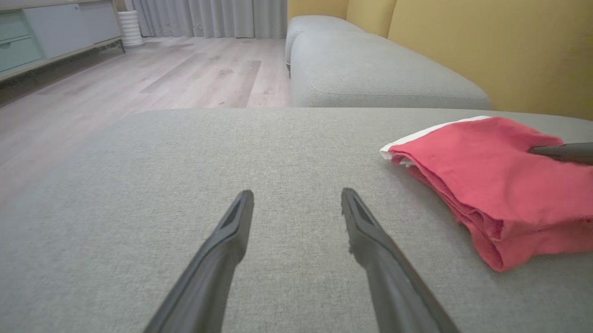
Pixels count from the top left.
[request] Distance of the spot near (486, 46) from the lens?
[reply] Roughly 70.2cm
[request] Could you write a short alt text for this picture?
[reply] A robot gripper hovers over a grey cushioned surface in a room with a pale wood floor.
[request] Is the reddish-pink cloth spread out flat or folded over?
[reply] It is folded over on itself in layers.
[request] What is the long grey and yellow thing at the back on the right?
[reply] A sofa
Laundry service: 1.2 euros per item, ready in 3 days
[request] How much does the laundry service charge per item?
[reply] The laundry service charges 1.2 euros per item.
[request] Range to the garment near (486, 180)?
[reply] Roughly 18.7cm
